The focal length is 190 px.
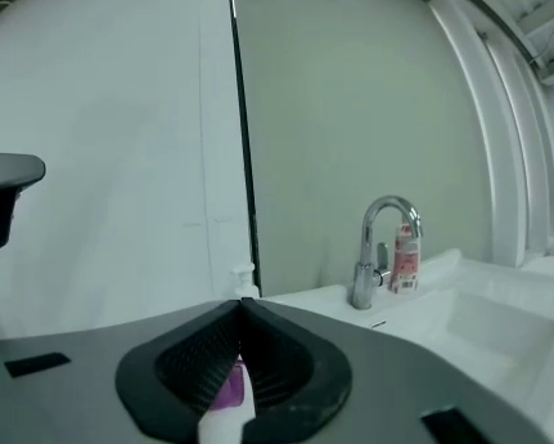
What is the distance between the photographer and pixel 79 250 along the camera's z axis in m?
0.339

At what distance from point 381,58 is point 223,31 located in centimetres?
71.0

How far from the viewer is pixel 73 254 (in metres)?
0.335

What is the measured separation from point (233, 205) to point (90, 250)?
0.382 metres

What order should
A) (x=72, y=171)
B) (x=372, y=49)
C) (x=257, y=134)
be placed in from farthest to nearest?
1. (x=372, y=49)
2. (x=257, y=134)
3. (x=72, y=171)

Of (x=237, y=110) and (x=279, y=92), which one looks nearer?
(x=237, y=110)

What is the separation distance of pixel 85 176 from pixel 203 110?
0.351 meters

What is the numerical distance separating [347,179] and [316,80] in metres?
0.372

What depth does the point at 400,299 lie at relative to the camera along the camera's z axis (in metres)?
0.447

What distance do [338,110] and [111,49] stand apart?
0.775 metres

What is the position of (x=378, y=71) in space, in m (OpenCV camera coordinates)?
(0.459, -0.615, 0.660)

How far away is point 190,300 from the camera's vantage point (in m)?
0.411

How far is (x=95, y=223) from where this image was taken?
0.348m

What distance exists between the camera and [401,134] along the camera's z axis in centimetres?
69.3

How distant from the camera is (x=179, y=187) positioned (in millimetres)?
391

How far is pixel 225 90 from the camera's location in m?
0.394

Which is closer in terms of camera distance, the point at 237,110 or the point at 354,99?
the point at 237,110

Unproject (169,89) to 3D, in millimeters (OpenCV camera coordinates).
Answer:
(-257, -327, 364)

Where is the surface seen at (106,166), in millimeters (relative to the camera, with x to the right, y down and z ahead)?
(-410, -128, 346)

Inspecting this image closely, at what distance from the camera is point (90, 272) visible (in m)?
0.349

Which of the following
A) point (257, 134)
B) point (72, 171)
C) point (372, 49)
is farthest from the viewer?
point (372, 49)

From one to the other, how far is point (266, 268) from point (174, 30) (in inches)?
30.12

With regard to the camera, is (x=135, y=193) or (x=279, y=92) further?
(x=279, y=92)
